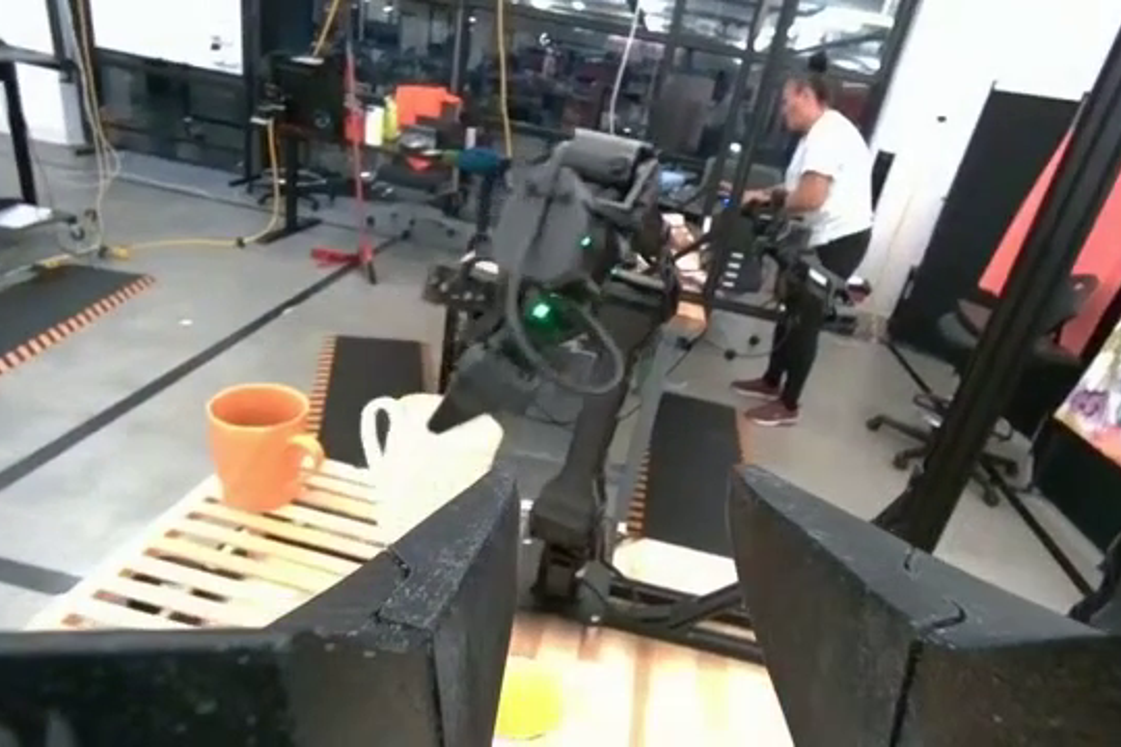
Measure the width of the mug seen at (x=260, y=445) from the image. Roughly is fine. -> 4 in
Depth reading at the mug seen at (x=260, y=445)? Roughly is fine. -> 24 in
